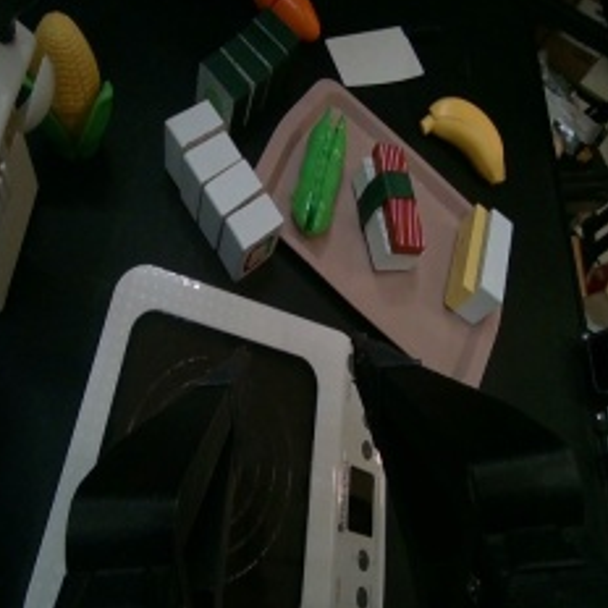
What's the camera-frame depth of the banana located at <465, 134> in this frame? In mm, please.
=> 339 millimeters.
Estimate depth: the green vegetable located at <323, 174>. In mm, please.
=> 273 millimeters.
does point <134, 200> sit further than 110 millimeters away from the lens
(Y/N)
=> Y.
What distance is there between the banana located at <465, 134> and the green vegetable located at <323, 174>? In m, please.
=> 0.143 meters.
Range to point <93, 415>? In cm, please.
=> 18.5 centimeters.
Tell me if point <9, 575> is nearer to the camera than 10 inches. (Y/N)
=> Y.
